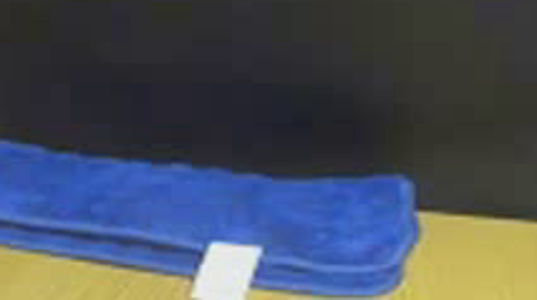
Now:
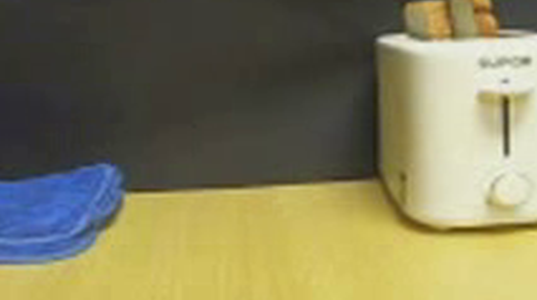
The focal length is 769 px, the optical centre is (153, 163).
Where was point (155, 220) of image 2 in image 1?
[459, 254]
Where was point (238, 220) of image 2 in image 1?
out of view
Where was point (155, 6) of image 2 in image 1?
[513, 24]
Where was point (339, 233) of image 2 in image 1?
out of view
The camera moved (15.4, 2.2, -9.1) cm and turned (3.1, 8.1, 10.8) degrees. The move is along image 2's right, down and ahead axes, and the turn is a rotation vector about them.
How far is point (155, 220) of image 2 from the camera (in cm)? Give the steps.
Match in image 1: (459, 254)
Lens distortion: too large to triangulate
Estimated depth ≈ 58.2 cm
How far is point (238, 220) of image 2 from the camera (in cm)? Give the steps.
Match in image 1: out of view, so can't triangulate
Estimated depth ≈ 56.6 cm
